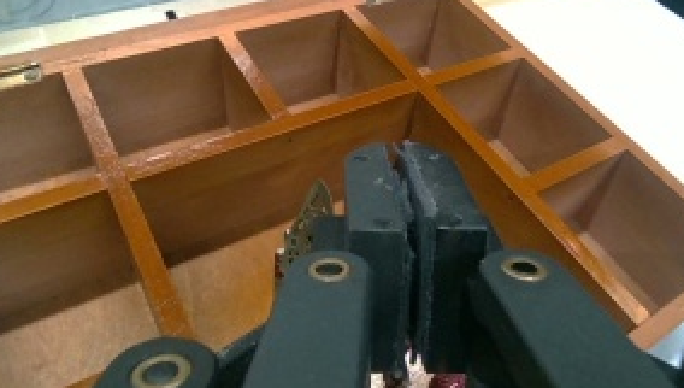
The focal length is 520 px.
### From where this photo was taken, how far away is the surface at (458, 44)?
27.6 cm

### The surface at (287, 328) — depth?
6.2 cm

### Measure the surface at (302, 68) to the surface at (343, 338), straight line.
21.7 cm

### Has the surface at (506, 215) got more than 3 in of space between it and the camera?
yes

